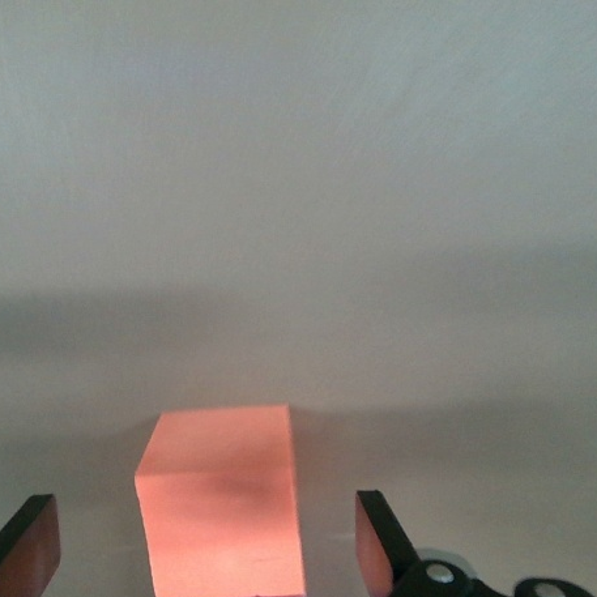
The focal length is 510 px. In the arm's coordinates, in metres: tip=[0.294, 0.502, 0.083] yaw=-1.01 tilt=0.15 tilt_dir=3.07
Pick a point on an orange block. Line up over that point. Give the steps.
Orange block: pixel (220, 502)
Going straight down, the gripper lands at: (234, 396)
Error right in the picture ≈ 0.000 m
Error up in the picture ≈ -0.019 m
Picture right, in the arm's axes = (cos(yaw), sin(yaw)) = (cos(-1.01), sin(-1.01)) = (0.532, -0.847)
Picture up, in the arm's axes = (-sin(yaw), cos(yaw)) = (0.847, 0.532)
Move = error right × picture right + error up × picture up = 0.000 × (0.532, -0.847) + (-0.019) × (0.847, 0.532) = (-0.016, -0.010) m
New position = tip + move = (0.294, 0.502) + (-0.016, -0.010) = (0.278, 0.492) m
Length of the move = √((-0.016)² + (-0.010)²) = 0.019 m
Lined up before moving (within 0.02 m)? 0.019 < 0.02, so yes
